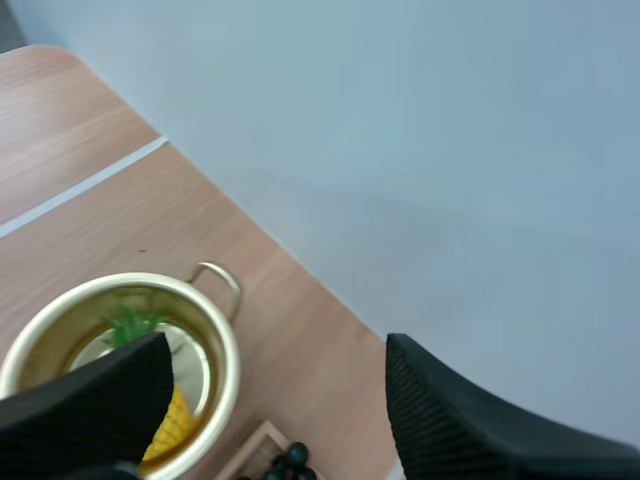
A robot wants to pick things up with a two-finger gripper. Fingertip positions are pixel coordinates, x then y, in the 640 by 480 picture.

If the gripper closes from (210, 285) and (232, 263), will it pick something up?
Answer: Yes

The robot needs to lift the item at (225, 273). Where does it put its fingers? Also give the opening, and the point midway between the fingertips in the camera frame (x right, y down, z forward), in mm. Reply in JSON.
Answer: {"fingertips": [[212, 284], [231, 262]], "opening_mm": 33, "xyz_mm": [-110, 32, 424]}

